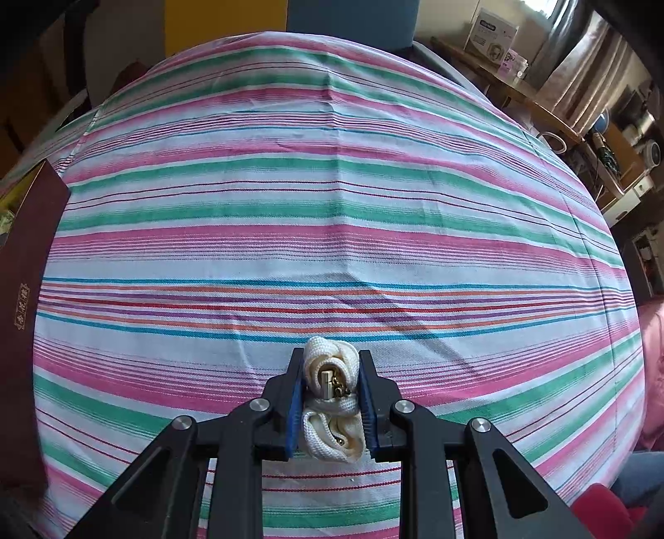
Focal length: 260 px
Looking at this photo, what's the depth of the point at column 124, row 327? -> 0.115 meters
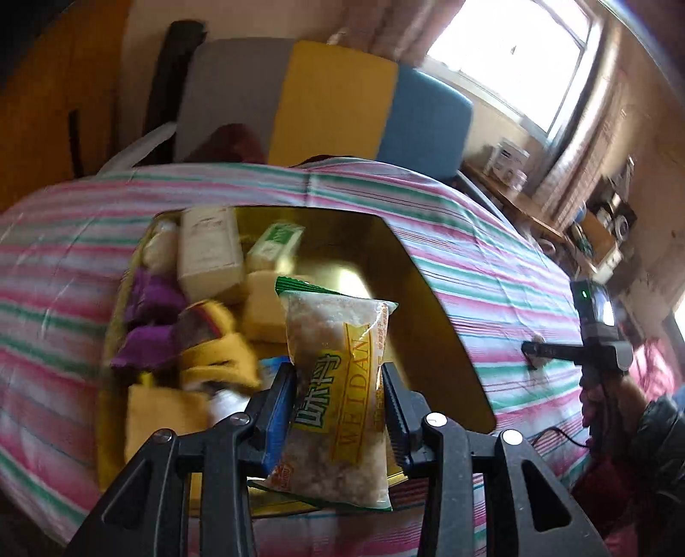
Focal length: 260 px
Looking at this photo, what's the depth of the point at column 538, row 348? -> 0.262 meters
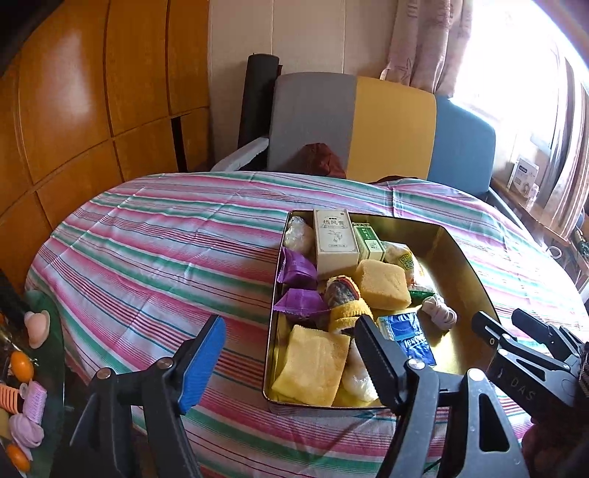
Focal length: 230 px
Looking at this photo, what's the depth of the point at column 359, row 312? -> 0.218 meters
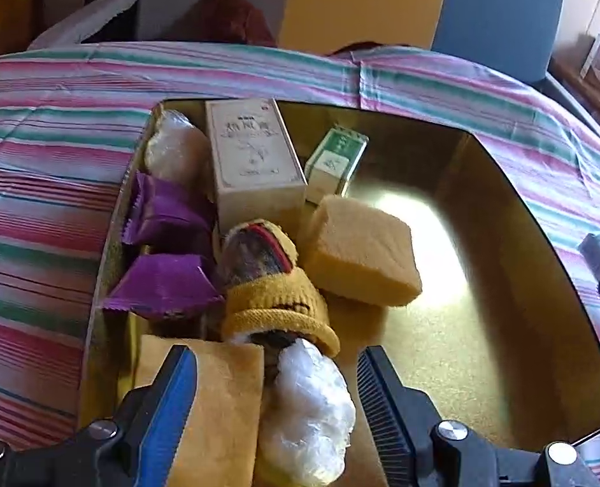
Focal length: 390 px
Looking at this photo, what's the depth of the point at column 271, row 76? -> 0.435 meters
